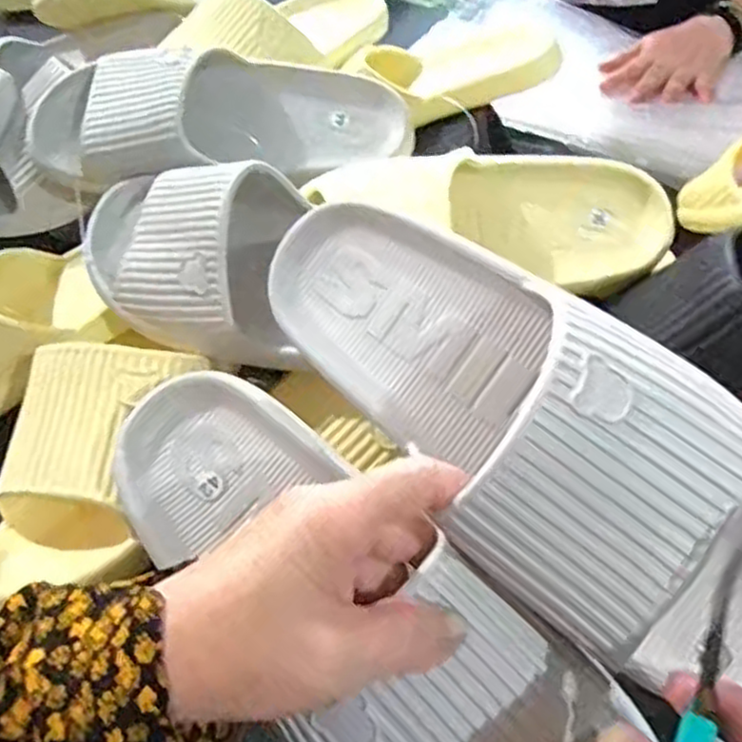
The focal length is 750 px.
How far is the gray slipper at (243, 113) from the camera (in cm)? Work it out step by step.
Edge pixels: (25, 130), (410, 115)
Physical size across the view ≈ 26.5 cm
Size in the image = √((410 - 25)² + (130 - 115)²) = 385 px
Depth = focal length × physical size / size in the image = 750 × 26.5 / 385 = 51.6 cm
